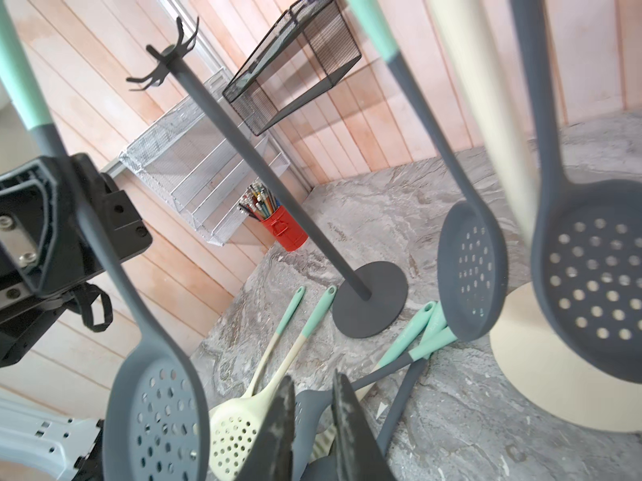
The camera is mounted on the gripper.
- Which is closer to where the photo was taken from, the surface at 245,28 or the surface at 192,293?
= surface at 245,28
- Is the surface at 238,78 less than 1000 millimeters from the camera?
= yep
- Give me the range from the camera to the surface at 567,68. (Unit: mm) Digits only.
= 414
